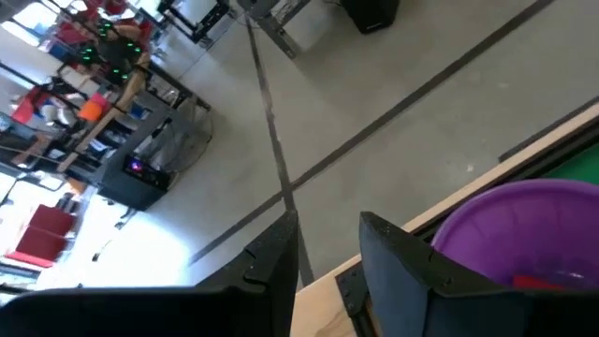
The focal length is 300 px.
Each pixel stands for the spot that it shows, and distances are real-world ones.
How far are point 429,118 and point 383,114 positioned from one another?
28.7 centimetres

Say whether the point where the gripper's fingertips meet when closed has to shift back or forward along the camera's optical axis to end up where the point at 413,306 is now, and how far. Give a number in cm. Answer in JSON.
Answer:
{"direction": "back", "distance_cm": 4.4}

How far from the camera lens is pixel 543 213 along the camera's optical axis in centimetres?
26.0

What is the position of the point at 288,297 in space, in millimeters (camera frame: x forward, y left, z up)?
(78, 3, -32)

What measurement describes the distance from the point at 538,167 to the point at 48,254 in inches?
207.26

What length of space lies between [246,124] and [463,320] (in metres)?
2.812

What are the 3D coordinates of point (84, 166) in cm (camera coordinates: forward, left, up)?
(327.6, 237.2, 5.8)

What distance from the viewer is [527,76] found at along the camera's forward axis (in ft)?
4.293

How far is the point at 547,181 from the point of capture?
23.9 centimetres

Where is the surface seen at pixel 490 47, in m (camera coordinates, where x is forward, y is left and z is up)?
(1.505, -0.946, 0.623)

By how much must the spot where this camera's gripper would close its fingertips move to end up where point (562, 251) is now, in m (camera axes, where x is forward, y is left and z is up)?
(0.171, -0.232, -0.055)

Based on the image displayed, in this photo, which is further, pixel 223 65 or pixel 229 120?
pixel 223 65

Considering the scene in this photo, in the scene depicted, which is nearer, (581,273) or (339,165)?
(581,273)

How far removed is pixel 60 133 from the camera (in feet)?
10.507

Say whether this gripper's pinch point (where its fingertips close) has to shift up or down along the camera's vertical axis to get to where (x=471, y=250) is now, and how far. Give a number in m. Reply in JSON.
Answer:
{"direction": "down", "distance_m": 0.056}

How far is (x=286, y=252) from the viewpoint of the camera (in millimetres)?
74

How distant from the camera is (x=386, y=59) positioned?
6.477 ft

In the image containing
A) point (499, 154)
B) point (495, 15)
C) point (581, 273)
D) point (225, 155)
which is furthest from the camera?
point (225, 155)

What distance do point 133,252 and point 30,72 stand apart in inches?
85.96

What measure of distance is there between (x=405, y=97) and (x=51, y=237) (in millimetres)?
4747

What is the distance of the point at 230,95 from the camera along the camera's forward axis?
330.5 cm

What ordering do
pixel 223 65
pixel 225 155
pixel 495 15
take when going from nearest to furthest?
pixel 495 15 < pixel 225 155 < pixel 223 65

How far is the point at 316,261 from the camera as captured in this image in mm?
1552

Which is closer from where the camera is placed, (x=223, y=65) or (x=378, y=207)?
(x=378, y=207)

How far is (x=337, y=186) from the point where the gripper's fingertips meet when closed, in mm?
1618

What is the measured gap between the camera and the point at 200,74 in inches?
172.70

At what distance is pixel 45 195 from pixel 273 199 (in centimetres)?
367.8
